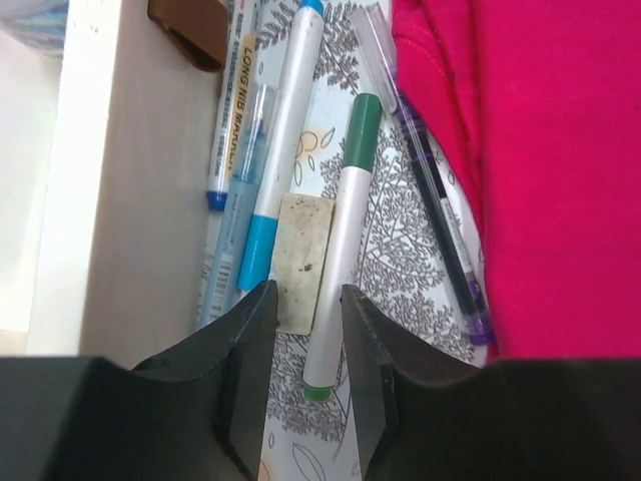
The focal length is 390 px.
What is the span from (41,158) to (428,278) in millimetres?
175

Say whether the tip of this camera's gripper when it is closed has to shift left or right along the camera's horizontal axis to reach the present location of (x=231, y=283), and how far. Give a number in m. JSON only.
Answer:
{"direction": "left", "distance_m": 0.032}

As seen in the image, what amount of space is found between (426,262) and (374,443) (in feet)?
0.335

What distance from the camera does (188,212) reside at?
150 millimetres

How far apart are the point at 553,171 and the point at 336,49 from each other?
9.9 cm

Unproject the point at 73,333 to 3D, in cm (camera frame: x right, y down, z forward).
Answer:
(-5.7, 2.1, 9.2)

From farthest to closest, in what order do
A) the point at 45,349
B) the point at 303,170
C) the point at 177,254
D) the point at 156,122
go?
the point at 303,170, the point at 177,254, the point at 156,122, the point at 45,349

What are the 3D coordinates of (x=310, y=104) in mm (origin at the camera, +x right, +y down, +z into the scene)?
(-1, -59, 166)

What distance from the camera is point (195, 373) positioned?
0.065 meters

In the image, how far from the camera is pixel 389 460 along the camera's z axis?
66mm

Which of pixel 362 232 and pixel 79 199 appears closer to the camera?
pixel 79 199

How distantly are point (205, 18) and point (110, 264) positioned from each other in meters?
0.084

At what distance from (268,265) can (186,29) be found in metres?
0.086

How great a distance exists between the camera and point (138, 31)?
10.4 cm

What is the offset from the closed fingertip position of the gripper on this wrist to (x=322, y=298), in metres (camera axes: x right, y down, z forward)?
(0.005, 0.003, 0.004)

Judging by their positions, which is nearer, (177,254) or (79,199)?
(79,199)

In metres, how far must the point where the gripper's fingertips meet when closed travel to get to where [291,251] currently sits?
0.017

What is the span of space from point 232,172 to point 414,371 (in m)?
0.116

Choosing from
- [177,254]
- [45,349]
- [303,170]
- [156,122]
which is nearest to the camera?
[45,349]

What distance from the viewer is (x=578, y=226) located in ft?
0.450

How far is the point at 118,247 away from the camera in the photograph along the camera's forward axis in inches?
4.12

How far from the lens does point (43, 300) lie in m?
0.093

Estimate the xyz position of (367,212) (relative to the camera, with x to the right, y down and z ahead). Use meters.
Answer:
(0.022, -0.013, 0.162)

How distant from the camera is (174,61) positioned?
12.7 cm

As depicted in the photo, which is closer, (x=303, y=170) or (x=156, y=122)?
(x=156, y=122)

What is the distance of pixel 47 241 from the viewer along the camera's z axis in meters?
0.094

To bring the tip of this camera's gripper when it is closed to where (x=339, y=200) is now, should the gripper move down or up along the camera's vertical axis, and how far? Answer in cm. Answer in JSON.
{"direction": "up", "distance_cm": 3.5}
